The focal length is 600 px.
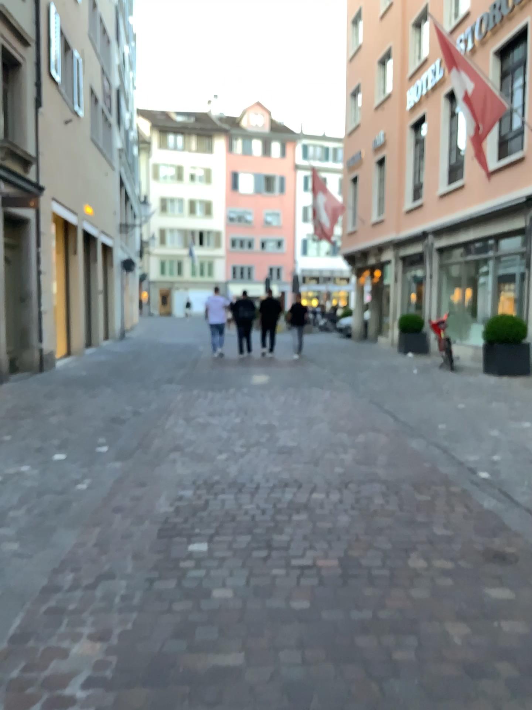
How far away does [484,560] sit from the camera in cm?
298

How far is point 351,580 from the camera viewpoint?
9.08 ft

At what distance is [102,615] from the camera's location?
247 centimetres

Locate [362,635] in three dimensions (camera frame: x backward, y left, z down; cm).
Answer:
(-230, -38, 111)

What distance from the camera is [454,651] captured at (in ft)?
7.19

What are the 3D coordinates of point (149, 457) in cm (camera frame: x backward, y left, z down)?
(-497, 96, 92)

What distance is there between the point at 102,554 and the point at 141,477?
4.44ft

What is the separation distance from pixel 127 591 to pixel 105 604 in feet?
0.46

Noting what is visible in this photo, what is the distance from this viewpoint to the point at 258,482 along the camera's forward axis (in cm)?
427

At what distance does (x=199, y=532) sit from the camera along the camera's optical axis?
3354mm

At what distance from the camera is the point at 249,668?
6.86 ft

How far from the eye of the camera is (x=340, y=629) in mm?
2342

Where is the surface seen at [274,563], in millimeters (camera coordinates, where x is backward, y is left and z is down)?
(-2949, -47, 1064)

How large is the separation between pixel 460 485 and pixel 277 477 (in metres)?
1.31

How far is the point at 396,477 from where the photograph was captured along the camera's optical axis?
4.44 m
